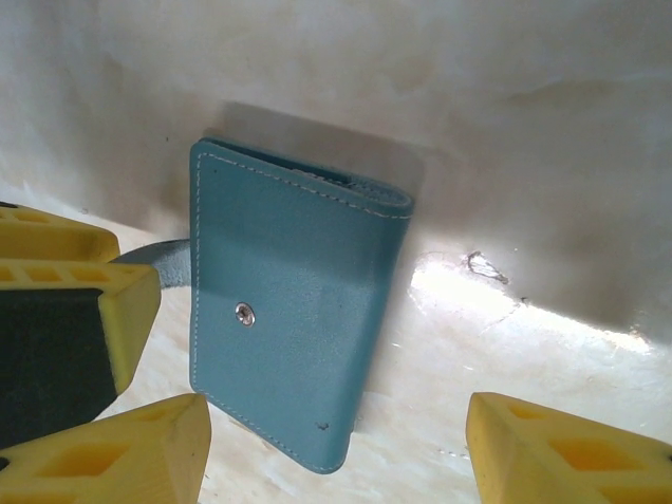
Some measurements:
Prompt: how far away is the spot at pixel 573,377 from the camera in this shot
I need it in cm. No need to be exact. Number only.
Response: 12

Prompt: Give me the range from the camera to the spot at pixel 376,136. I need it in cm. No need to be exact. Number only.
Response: 12

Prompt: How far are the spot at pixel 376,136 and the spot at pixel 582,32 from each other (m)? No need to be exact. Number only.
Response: 0.05

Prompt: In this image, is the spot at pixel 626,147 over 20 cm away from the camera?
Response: No

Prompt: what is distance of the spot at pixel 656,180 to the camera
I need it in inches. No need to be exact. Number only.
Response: 4

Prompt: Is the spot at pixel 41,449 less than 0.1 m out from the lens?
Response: Yes

